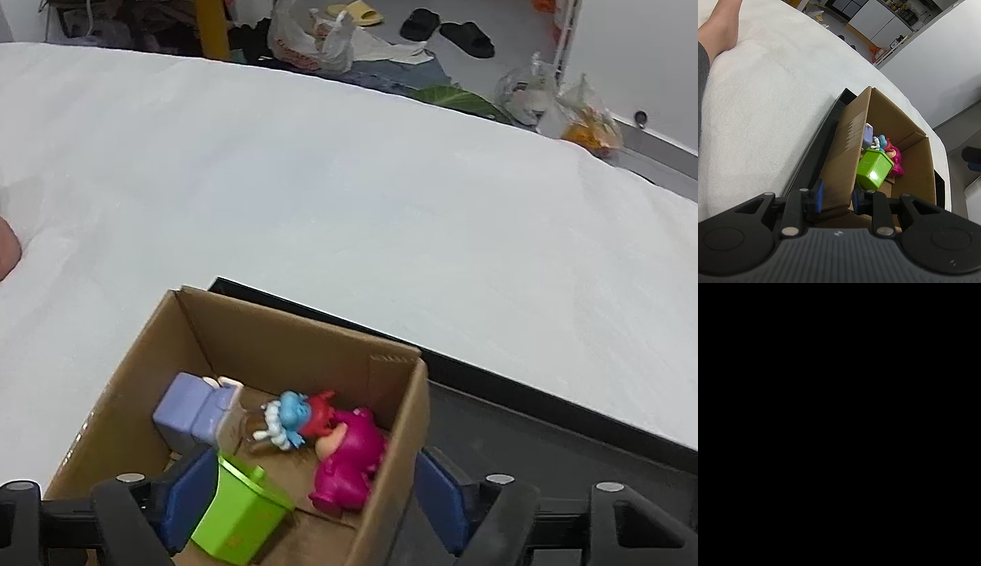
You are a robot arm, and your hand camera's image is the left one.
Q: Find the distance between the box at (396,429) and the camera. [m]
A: 0.22m
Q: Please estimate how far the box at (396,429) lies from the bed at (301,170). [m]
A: 0.35m
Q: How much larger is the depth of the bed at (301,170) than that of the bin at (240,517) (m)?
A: 0.27m
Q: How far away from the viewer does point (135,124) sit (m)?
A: 0.59m
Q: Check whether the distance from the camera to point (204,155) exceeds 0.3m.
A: yes
